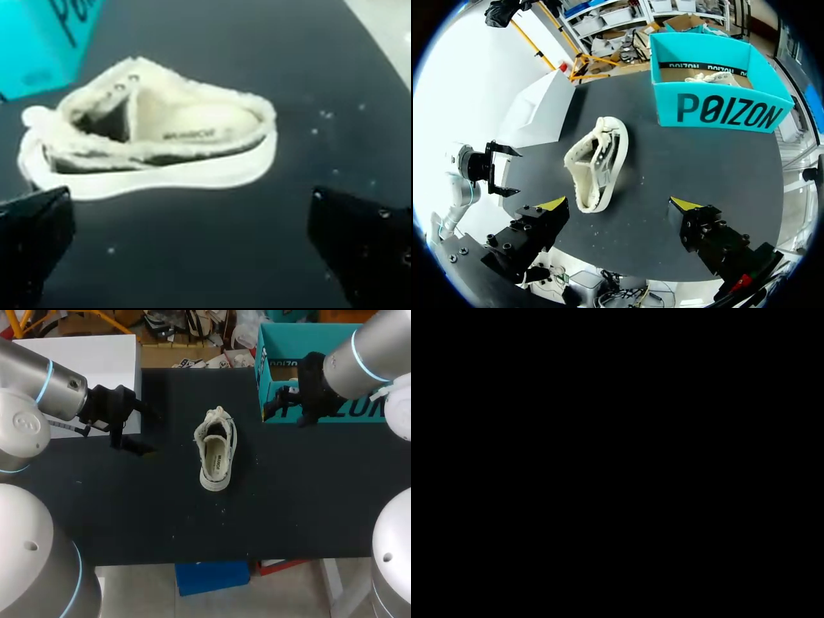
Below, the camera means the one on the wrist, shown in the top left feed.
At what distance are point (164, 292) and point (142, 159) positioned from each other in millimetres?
114

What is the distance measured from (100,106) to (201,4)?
0.29 metres

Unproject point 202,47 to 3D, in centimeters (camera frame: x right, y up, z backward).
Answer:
(-0.3, 14.1, -42.0)

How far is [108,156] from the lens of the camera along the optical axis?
0.27 meters

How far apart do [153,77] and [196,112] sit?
0.06m

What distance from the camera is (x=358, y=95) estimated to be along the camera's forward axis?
0.32 m

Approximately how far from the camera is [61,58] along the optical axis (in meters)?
0.41

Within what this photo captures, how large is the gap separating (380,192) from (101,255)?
0.829 ft

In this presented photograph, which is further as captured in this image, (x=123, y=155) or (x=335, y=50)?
(x=335, y=50)

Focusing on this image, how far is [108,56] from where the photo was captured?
45.5cm

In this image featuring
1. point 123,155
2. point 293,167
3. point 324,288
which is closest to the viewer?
point 324,288

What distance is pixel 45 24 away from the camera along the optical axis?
0.36 meters

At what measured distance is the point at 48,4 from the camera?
0.37 metres

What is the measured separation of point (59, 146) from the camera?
27.6 centimetres

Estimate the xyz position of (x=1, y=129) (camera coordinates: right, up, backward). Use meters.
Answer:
(-0.299, 0.021, -0.417)

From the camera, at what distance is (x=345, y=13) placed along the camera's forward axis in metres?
0.40

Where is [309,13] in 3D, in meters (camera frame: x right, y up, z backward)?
(0.149, 0.192, -0.416)

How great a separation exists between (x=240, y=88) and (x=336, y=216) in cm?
28.5

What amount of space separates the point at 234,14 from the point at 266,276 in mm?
361

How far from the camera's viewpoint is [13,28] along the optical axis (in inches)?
13.57

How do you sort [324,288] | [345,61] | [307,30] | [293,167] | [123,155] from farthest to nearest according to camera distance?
1. [307,30]
2. [345,61]
3. [293,167]
4. [123,155]
5. [324,288]

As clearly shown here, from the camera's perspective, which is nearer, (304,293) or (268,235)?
(304,293)
